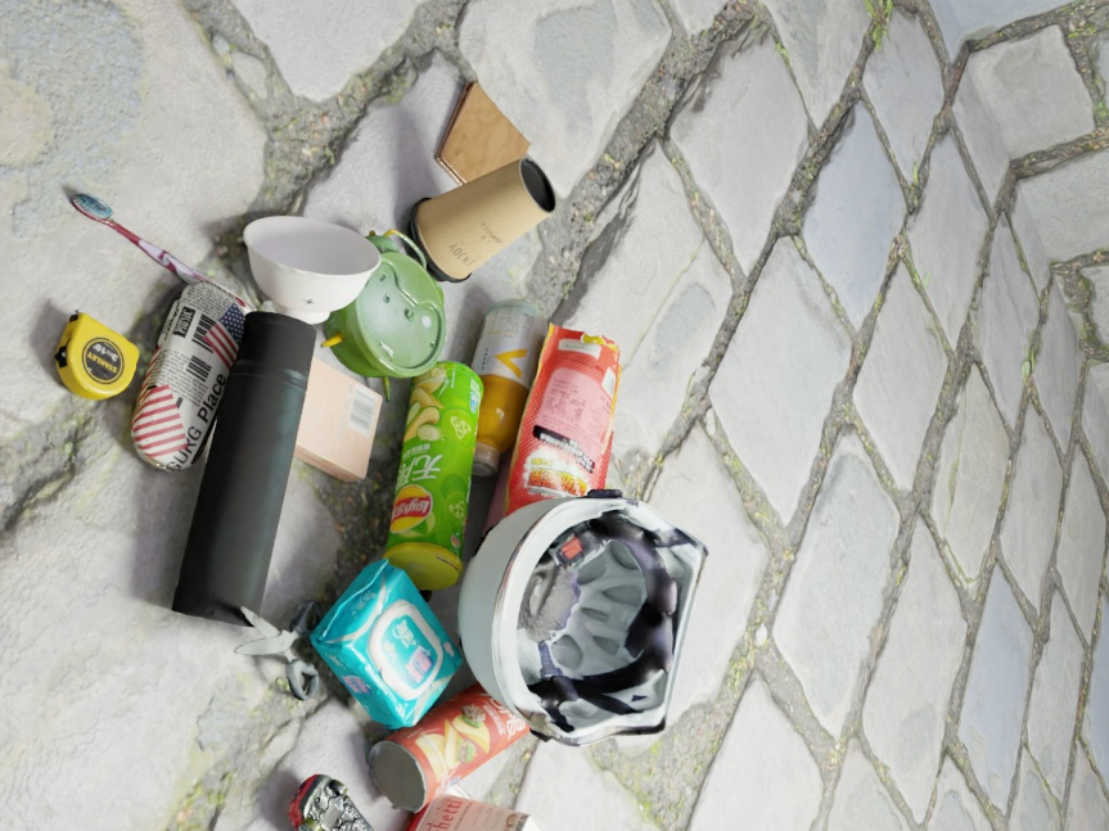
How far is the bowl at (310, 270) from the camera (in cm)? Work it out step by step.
Edges: (248, 261), (380, 261)
Real size across the line of sight ≈ 11.4 cm
Size in pixels = 380 − 248 = 132 px
Focal length ≈ 1180 px
Distance from the camera = focal length × real size / size in pixels = 1180 × 11.4 / 132 = 101.9 cm
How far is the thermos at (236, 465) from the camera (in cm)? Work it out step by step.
Edges: (280, 314), (212, 620)
Real size across the line of sight ≈ 25.0 cm
Size in pixels = √((280 − 212)² + (620 − 314)²) = 313 px
Distance from the camera = focal length × real size / size in pixels = 1180 × 25.0 / 313 = 94.2 cm
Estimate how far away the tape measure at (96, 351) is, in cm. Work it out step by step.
Edges: (58, 340), (130, 383)
Real size across the line of sight ≈ 6.3 cm
Size in pixels = √((130 − 58)² + (383 − 340)²) = 84 px
Distance from the camera = focal length × real size / size in pixels = 1180 × 6.3 / 84 = 88.5 cm
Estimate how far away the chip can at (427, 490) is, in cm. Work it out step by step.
Edges: (447, 360), (421, 591)
Real size across the line of sight ≈ 21.4 cm
Size in pixels = √((447 − 421)² + (591 − 360)²) = 232 px
Distance from the camera = focal length × real size / size in pixels = 1180 × 21.4 / 232 = 108.8 cm
